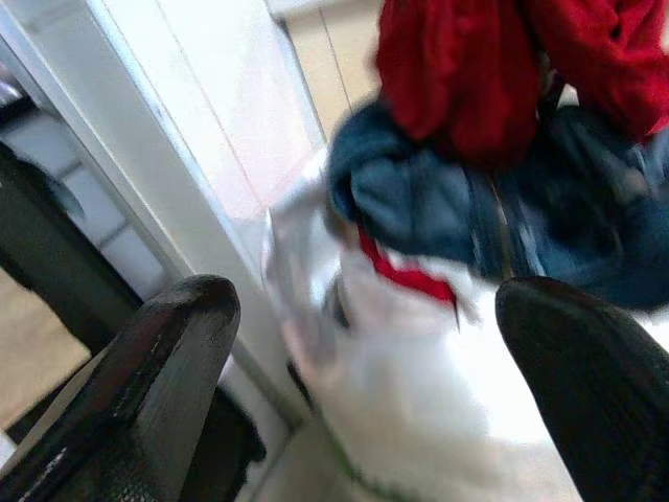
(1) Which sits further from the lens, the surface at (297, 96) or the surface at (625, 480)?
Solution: surface at (297, 96)
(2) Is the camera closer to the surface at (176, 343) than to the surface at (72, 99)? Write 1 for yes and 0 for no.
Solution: 1
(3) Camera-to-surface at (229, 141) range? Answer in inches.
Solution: 21.0
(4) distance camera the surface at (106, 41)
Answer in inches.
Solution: 16.5
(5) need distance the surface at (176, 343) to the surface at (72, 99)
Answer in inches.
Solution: 20.8
